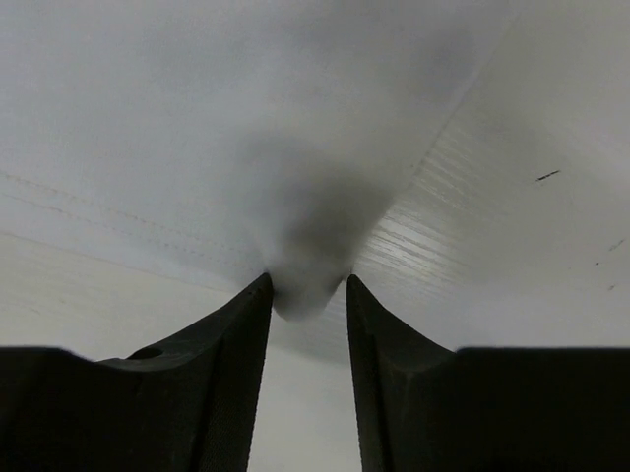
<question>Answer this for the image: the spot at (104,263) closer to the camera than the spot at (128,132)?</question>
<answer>no</answer>
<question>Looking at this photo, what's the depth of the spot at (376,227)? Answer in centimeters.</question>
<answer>13.9</answer>
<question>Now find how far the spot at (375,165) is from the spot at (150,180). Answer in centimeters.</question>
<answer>7.4</answer>
